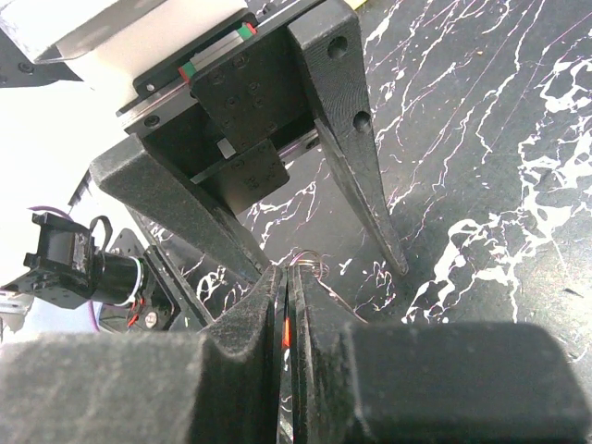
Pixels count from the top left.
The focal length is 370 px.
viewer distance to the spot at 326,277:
316 millimetres.
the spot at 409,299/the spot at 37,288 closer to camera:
The spot at 409,299.
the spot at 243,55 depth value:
123 millimetres.
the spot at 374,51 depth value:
363 millimetres.
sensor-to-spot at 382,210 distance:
163 millimetres.
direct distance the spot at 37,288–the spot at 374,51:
417 millimetres.
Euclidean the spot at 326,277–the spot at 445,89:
188 millimetres.
